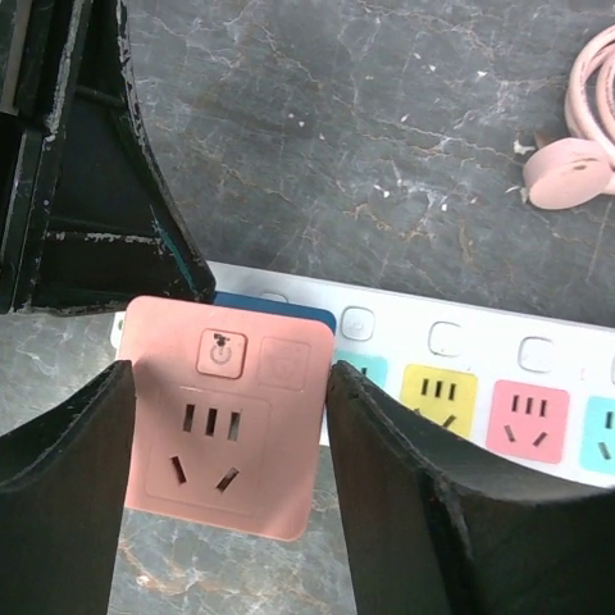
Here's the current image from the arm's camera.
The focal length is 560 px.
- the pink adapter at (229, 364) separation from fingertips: 0.2 centimetres
